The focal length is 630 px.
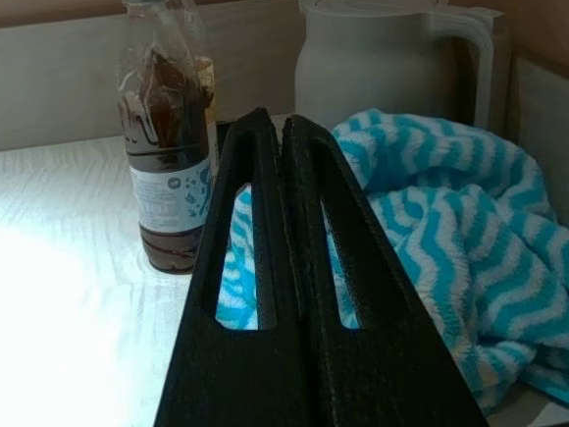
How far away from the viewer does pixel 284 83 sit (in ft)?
2.63

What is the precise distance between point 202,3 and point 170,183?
35.8 centimetres

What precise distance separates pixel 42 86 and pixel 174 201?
0.35 meters

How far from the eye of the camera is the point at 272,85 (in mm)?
798

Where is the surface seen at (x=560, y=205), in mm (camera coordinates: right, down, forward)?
(190, -6, 454)

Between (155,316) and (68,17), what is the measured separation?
1.412 ft

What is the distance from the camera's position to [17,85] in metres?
0.72

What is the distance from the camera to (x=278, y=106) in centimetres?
80.6

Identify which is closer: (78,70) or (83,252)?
(83,252)

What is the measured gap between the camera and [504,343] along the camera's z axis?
1.241ft

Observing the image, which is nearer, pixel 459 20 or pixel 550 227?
pixel 550 227

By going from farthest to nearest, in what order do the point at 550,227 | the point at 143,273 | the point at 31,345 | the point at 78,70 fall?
1. the point at 78,70
2. the point at 143,273
3. the point at 31,345
4. the point at 550,227

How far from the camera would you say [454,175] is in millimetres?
433

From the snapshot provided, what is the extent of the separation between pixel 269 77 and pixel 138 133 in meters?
0.36

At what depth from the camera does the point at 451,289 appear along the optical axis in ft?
1.14

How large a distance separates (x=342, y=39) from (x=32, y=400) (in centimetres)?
34.0

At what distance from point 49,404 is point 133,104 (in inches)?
8.30

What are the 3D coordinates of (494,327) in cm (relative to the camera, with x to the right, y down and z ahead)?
(12.0, 6.5, 38.0)

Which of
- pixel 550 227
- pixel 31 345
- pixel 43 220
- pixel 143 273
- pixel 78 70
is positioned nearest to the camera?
pixel 550 227

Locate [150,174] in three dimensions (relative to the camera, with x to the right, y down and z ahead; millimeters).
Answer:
(-103, -30, 473)

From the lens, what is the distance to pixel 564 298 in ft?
1.22

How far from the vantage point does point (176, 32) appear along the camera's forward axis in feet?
1.46

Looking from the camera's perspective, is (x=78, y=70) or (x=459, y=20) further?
(x=78, y=70)
